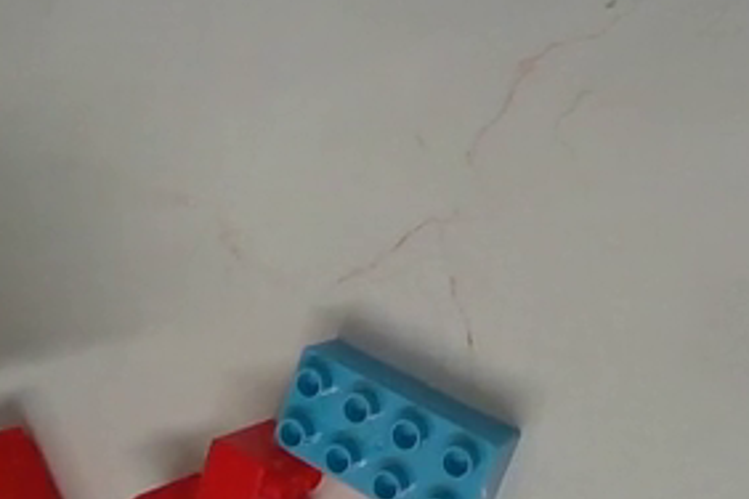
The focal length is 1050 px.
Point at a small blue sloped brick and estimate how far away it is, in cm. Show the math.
Location: (359, 420)
Opposite edges: (291, 387), (495, 491)
Size in pixels = sqrt((495 - 291)^2 + (491 - 387)^2) = 229 px
Physical size ≈ 6.4 cm
Depth = focal length * physical size / size in pixels = 1050 * 6.4 / 229 = 29.3 cm
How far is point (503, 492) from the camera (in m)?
0.30
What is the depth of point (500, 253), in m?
0.29
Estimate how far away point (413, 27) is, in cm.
29.1
